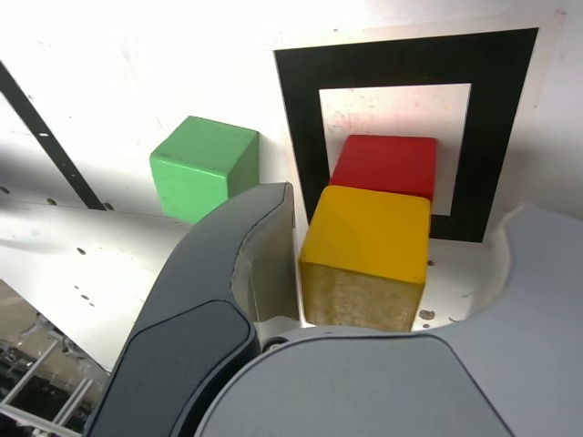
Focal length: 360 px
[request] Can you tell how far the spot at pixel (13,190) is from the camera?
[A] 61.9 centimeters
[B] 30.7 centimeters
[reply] B
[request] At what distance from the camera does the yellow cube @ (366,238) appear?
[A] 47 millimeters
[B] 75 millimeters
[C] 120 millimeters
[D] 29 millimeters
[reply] C
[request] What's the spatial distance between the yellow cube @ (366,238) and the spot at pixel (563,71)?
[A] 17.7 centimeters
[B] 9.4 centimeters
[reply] B
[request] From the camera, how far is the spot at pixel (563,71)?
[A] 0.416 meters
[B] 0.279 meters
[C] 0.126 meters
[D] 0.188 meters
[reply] C
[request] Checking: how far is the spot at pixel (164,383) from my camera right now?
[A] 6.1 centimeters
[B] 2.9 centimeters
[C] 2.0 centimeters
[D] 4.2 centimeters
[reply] A
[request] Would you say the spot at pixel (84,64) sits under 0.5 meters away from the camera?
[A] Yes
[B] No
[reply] A
